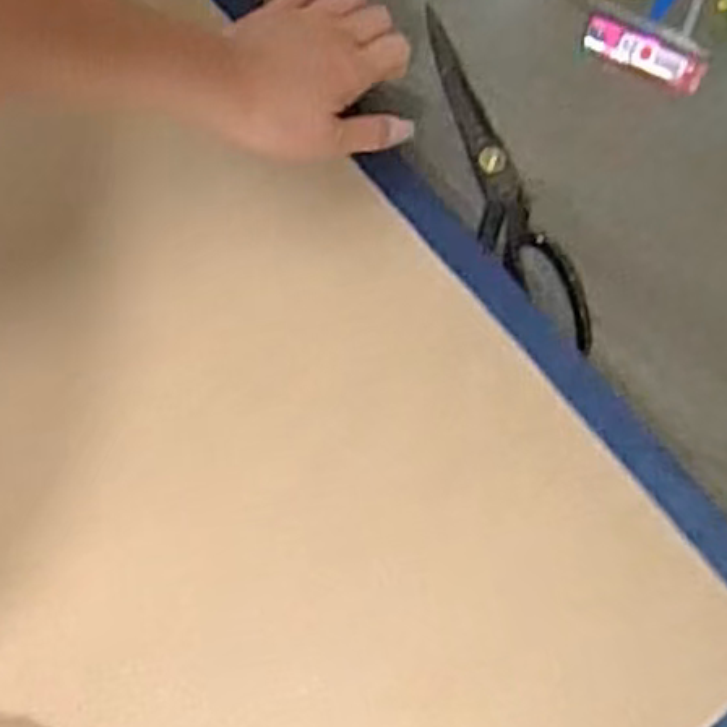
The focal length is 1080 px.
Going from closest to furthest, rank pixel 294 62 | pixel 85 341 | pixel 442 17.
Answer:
pixel 294 62, pixel 85 341, pixel 442 17

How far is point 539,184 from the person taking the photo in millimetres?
674

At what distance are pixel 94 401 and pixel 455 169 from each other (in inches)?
10.11

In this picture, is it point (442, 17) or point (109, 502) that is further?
point (442, 17)

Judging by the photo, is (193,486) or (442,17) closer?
(193,486)

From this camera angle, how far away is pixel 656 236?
0.670 meters

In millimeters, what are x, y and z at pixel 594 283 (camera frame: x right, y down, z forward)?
(136, -49, 664)

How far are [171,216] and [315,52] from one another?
13.0cm

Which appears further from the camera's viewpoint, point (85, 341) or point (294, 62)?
point (85, 341)

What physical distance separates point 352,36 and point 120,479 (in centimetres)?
27.9

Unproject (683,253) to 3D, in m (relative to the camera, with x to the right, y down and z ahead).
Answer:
(0.189, -0.067, 0.666)

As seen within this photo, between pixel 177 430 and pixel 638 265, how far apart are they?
0.959 feet

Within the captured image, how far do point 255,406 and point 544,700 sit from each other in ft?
0.698

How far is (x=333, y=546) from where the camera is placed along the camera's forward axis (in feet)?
1.948

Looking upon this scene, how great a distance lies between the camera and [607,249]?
0.669 m

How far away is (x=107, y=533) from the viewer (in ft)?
1.945

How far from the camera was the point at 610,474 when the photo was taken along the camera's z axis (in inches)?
23.34

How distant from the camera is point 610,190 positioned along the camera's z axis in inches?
26.57

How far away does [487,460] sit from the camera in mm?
597

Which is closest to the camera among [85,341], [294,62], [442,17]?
[294,62]

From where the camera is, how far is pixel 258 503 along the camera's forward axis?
0.599 metres

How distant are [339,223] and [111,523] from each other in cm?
21.4

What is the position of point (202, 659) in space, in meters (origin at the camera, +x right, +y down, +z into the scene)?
(-0.087, 0.157, 0.577)
